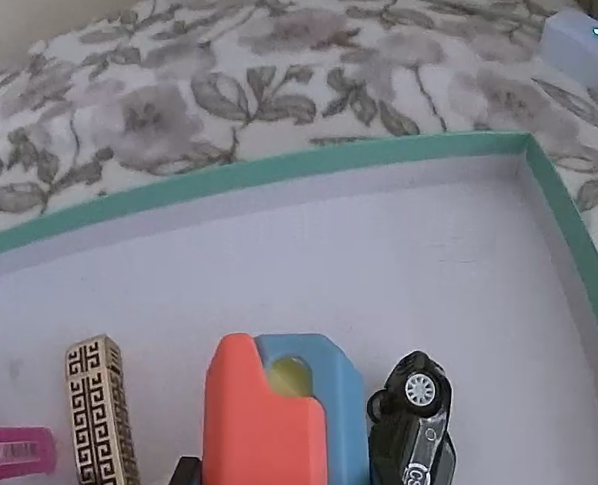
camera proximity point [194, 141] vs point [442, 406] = Point [442, 406]
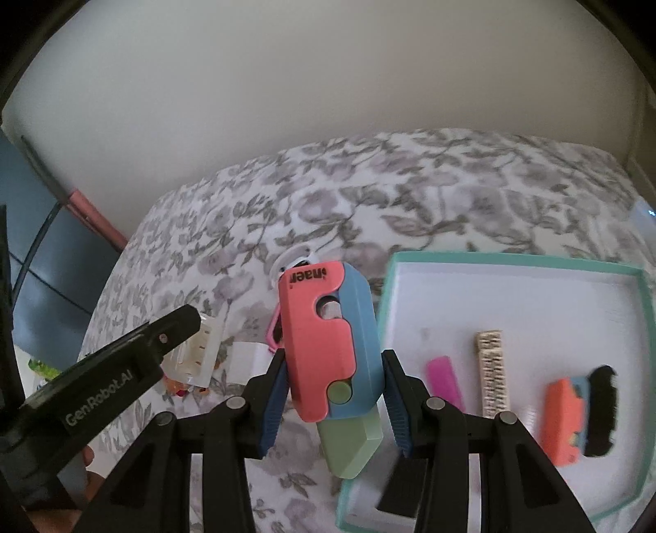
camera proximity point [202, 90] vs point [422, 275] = Point [422, 275]
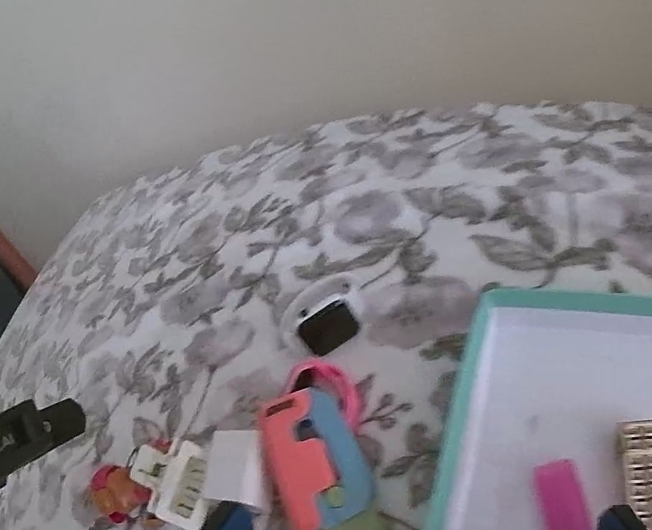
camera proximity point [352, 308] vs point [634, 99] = Point [352, 308]
